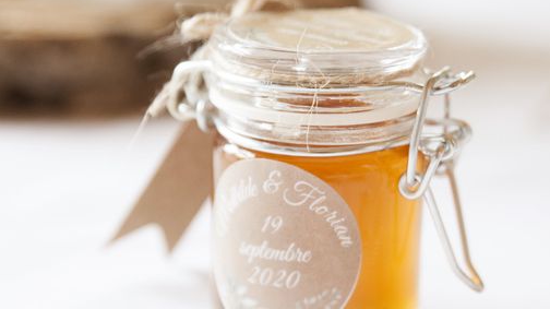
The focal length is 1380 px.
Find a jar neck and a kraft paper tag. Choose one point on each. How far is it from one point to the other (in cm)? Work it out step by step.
Jar neck: pixel (313, 115), depth ≈ 30.1 cm
Kraft paper tag: pixel (176, 187), depth ≈ 35.1 cm
Difference in the image plane ≈ 4.1 cm
Depth difference = 35.1 - 30.1 = 5.0 cm
Straight-line distance = sqrt(difference in the image plane^2 + depth difference^2) = sqrt(4.1^2 + 5.0^2) = 6.5 cm
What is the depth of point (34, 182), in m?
0.409
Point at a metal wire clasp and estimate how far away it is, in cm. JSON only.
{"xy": [440, 163], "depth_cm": 31.4}
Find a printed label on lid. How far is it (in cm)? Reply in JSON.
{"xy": [324, 32], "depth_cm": 32.0}
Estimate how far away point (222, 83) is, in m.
0.316
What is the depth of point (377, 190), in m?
0.308
